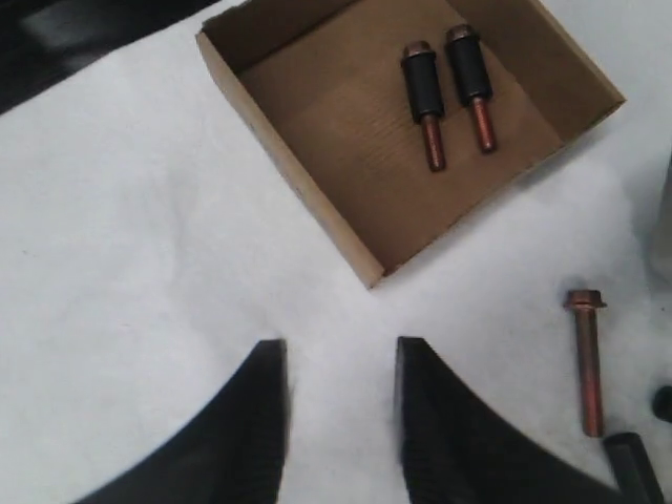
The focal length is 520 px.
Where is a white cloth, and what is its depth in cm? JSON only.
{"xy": [160, 249], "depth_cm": 28.1}
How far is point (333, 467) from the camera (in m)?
0.262
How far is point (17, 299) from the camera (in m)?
0.272
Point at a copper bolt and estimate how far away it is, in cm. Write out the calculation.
Pixel: (584, 303)
Edges: (585, 290), (585, 433)
Span in the image = 433 - 290 = 143 px
True span: about 7.3 cm
Distance = focal length * true span / span in the image = 520 * 7.3 / 143 = 26.5 cm
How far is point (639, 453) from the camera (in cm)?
25.4
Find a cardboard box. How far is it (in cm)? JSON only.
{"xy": [309, 70], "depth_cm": 30.4}
